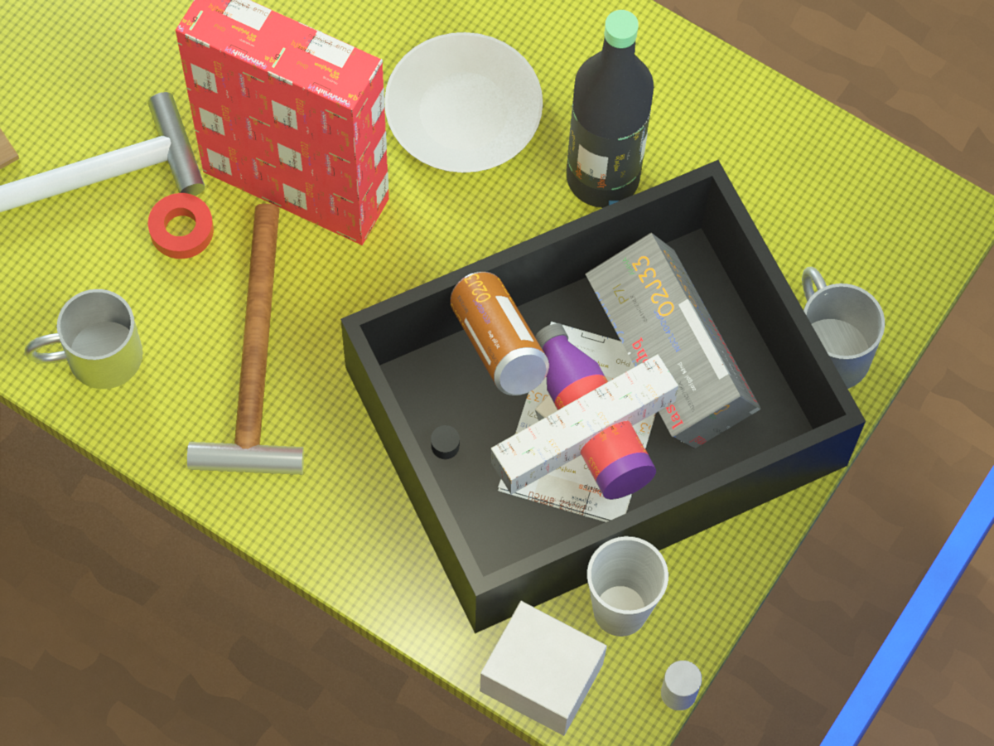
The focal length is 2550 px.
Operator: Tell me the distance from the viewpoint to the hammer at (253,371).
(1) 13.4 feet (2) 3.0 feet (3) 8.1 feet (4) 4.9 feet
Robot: 3
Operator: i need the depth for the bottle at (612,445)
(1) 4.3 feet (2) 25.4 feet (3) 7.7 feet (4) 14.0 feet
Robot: 3
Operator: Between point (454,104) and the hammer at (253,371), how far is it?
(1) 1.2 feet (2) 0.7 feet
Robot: 1
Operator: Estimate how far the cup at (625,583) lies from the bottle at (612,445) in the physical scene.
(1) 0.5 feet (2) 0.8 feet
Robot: 1
